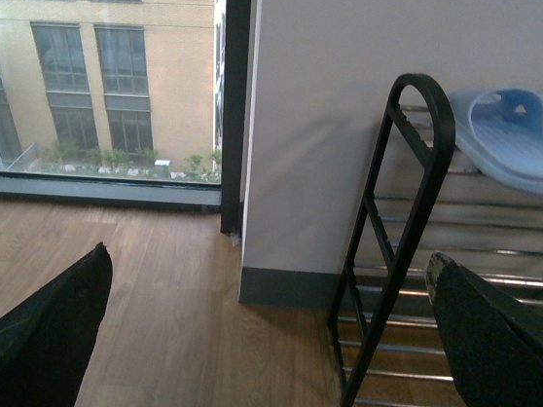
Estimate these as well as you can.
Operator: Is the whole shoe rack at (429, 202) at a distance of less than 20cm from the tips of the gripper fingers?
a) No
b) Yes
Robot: a
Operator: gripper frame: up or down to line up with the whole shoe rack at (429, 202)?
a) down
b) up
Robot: a
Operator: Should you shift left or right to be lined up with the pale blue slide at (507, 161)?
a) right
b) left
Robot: a
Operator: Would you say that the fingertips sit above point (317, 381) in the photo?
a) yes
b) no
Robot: a
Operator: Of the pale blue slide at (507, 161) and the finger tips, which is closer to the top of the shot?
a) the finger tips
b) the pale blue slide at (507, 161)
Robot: b
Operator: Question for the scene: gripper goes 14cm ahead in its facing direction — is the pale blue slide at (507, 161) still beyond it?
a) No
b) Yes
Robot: b
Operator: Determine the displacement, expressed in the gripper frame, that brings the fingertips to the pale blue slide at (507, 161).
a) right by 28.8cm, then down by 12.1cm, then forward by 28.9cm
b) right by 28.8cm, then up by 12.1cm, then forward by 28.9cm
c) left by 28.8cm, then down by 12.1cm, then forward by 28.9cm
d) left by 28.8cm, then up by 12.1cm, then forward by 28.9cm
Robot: a
